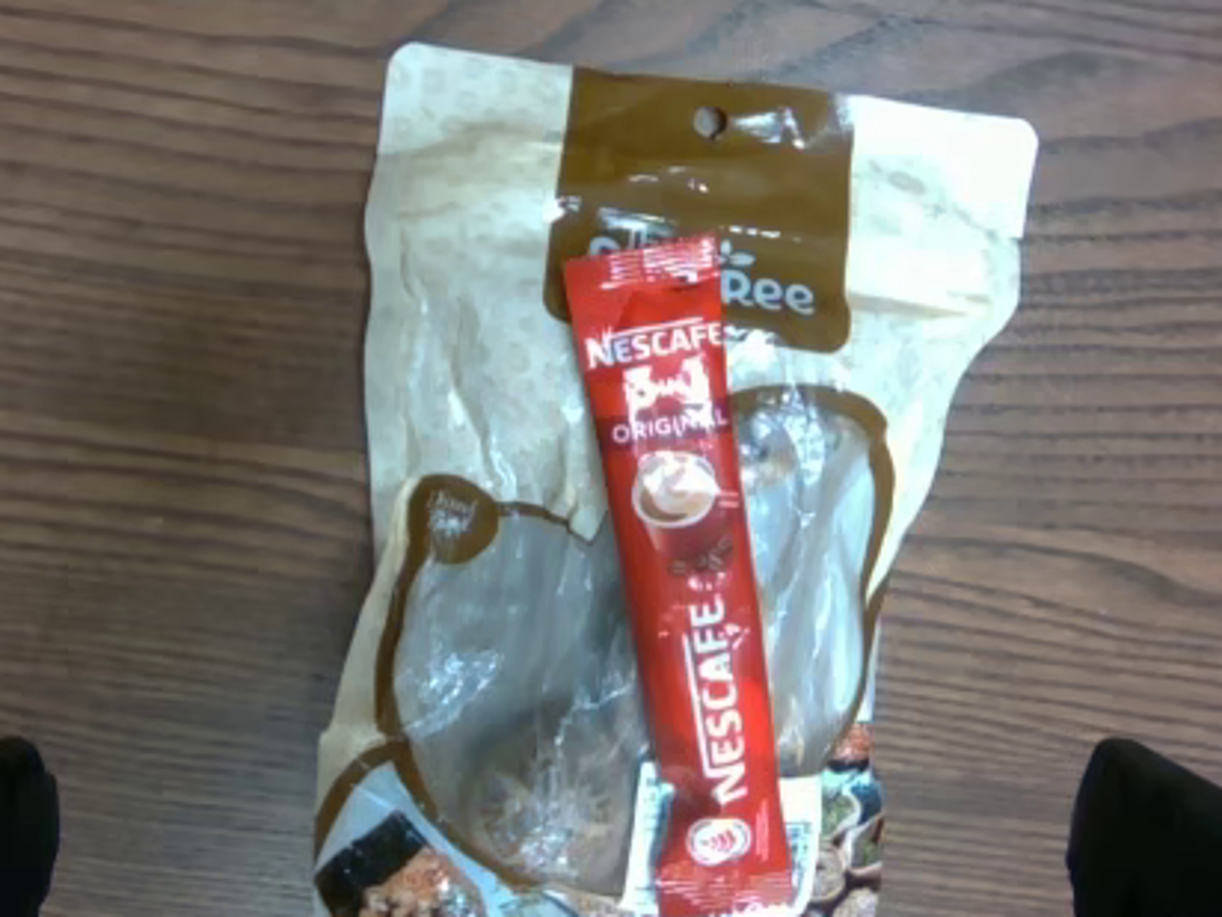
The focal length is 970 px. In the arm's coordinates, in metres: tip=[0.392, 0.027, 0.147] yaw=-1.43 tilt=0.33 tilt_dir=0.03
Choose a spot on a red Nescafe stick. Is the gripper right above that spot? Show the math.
Red Nescafe stick: pixel (645, 292)
Where the gripper would land: (522, 524)
Gap right in the image ≈ 0.026 m
Gap up in the image ≈ 0.053 m
Image right, in the arm's axes = (cos(yaw), sin(yaw)) = (cos(-1.43), sin(-1.43)) = (0.140, -0.990)
Image up, in the arm's axes = (-sin(yaw), cos(yaw)) = (0.990, 0.140)
Move = gap right × image right + gap up × image up = 0.026 × (0.140, -0.990) + 0.053 × (0.990, 0.140) = (0.056, -0.018) m
Target = tip + move = (0.392, 0.027) + (0.056, -0.018) = (0.448, 0.009) m
Length of the move = √(0.056² + (-0.018)²) = 0.059 m
Lined up (within 0.02 m)? 0.059 ≥ 0.02, so no
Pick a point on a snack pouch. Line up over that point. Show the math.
Snack pouch: pixel (553, 164)
Where the gripper would land: (522, 524)
Gap right in the image ≈ 0.007 m
Gap up in the image ≈ 0.082 m
Image right, in the arm's axes = (cos(yaw), sin(yaw)) = (cos(-1.43), sin(-1.43)) = (0.140, -0.990)
Image up, in the arm's axes = (-sin(yaw), cos(yaw)) = (0.990, 0.140)
Move = gap right × image right + gap up × image up = 0.007 × (0.140, -0.990) + 0.082 × (0.990, 0.140) = (0.082, 0.005) m
Target = tip + move = (0.392, 0.027) + (0.082, 0.005) = (0.474, 0.032) m
Length of the move = √(0.082² + 0.005²) = 0.082 m
Lined up to begin with (within 0.02 m)? 0.082 ≥ 0.02, so no
